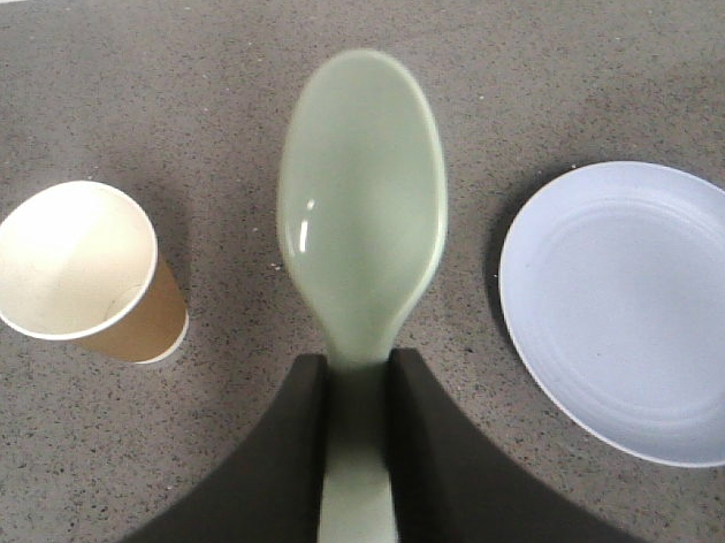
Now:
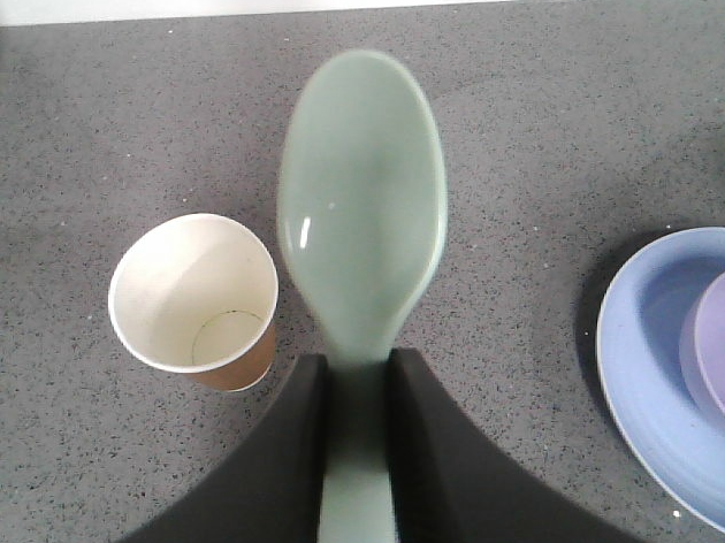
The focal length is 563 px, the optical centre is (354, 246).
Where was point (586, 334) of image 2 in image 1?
[495, 276]
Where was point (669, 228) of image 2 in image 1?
[573, 167]
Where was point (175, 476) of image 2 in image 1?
[93, 450]
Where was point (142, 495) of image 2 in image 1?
[61, 471]
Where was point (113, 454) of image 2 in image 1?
[29, 435]
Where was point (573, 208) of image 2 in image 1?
[480, 156]
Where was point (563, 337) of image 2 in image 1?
[473, 281]
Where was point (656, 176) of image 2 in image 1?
[561, 118]
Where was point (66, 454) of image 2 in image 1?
out of view
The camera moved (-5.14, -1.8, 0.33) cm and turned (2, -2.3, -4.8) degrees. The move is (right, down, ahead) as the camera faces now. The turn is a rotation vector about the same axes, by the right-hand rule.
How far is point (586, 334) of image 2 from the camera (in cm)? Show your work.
Same point in image 1: (495, 276)
Lens distortion: small
Corrected for the turn = (495, 276) rotated by (-2, 2.3, 4.8) degrees = (516, 309)
Shift in x = 516 - 586 = -70 px
Pixels from centre = 516 - 354 = 162 px
Depth = (focal length × move right - pixels from centre × move ahead) / shift = (563 × (-5.14) - 162 × 0.33) / (-70) = (-2893.82 - 53.46) / (-70) = -2947.28 / (-70) = 42.1 cm
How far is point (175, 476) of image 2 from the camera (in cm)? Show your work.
Same point in image 1: (93, 450)
Lens distortion: small
Corrected for the turn = (93, 450) rotated by (-2, 2.3, 4.8) degrees = (100, 447)
Shift in x = 100 - 175 = -75 px
Pixels from centre = 100 - 354 = -254 px
Depth = (focal length × move right - pixels from centre × move ahead) / shift = (563 × (-5.14) - (-254) × 0.33) / (-75) = (-2893.82 - (-83.82)) / (-75) = -2810 / (-75) = 37.5 cm
